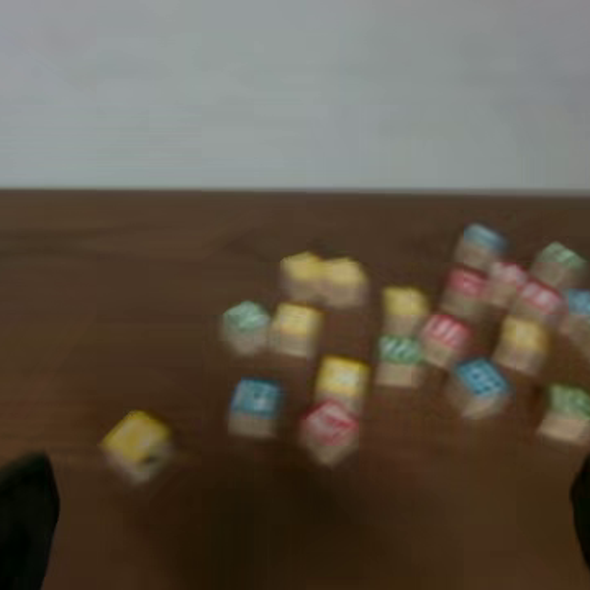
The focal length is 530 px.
Question: left or right for the wooden cube at 136,448
Reply in plain English.
Answer: Left, that's it.

Question: how far do I still have to push forward to be even with the blue-faced cube at 479,387
Reply in plain English.
Answer: Approx. 0.267 meters.

Question: Based on this wrist cam shot, is the yellow cube at 344,374 left of where the TCP is now?
Answer: No

